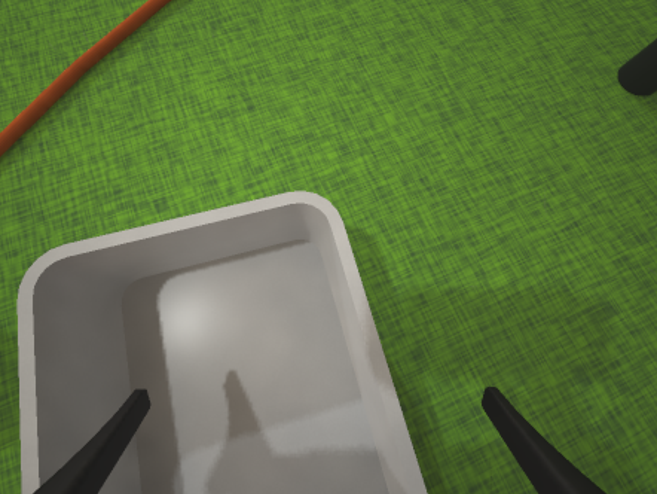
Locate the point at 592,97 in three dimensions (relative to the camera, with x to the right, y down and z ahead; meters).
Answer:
(0.153, -0.087, 0.179)

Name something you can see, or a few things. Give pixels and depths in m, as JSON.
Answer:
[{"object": "tray", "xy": [220, 378], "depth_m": 0.118}]

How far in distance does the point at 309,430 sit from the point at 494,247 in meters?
0.122

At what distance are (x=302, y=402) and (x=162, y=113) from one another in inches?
6.43

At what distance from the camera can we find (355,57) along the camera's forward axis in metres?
0.172

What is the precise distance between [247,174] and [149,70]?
0.088 metres

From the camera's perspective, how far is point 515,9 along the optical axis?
19.3 centimetres

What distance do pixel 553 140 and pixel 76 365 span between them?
245mm

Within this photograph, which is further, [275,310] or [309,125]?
[309,125]

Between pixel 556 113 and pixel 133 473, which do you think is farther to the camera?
pixel 556 113

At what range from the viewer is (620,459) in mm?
129

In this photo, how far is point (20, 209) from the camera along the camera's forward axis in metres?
0.130

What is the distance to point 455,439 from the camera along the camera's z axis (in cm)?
12.4

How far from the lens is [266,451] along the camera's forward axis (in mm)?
113

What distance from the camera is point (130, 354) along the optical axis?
0.117 m

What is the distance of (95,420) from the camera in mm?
91

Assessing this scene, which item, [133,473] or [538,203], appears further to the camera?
[538,203]

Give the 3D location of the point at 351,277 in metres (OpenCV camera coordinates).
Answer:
(0.007, 0.010, 0.090)
